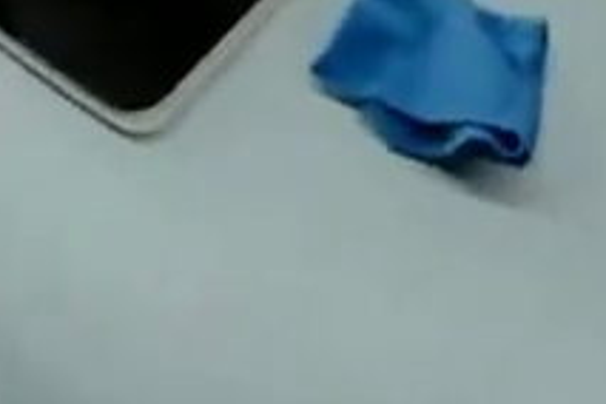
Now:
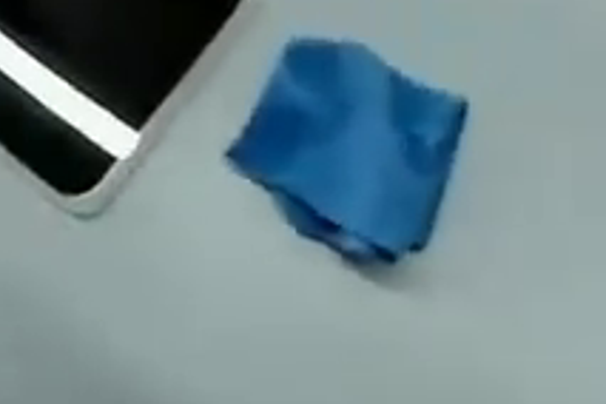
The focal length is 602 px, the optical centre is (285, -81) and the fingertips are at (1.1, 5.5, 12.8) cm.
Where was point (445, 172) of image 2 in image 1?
[539, 84]
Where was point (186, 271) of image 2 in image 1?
[266, 189]
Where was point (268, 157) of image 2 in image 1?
[357, 70]
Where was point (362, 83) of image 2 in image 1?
[444, 5]
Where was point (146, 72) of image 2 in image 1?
[214, 1]
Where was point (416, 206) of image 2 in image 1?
[522, 106]
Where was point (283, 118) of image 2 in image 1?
[367, 33]
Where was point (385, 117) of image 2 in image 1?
[474, 31]
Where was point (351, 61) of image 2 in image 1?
out of view
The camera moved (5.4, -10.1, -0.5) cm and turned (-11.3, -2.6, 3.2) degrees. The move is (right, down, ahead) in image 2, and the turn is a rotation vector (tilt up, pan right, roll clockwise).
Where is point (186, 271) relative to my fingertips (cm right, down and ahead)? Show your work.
Match in image 1: (266, 189)
Lens distortion: too large to triangulate
Depth ≈ 24.4 cm
Right of the camera ≈ -4.6 cm
Down from the camera ≈ 16.5 cm
Offset = (right, down, depth) - fingertips = (-4.6, 16.5, 24.4) - (1.1, 5.5, 12.8) = (-5.7, 11.0, 11.6) cm
Between the fingers? no
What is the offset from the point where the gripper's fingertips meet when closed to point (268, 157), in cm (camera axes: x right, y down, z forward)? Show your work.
Match in image 1: (357, 70)
Lens distortion: large, but it mostly cancels out here
Corrected for the turn = (357, 70) rotated by (11.3, 2.6, -3.2) degrees = (387, -56)
Parallax in y = -56 - 157 = -213 px
Pixels from centre = -56 - (-81) = 25 px
Depth = (focal length · move down - pixels from centre · move ahead) / parallax = (602 · (-10.1) - 25 · (-0.5)) / (-213) = (-6080.2 - (-12.5)) / (-213) = -6067.7 / (-213) = 28.5 cm
Right of the camera ≈ -0.8 cm
Down from the camera ≈ 12.0 cm
Offset = (right, down, depth) - fingertips = (-0.8, 12.0, 28.5) - (1.1, 5.5, 12.8) = (-1.9, 6.5, 15.7) cm
Between the fingers? no
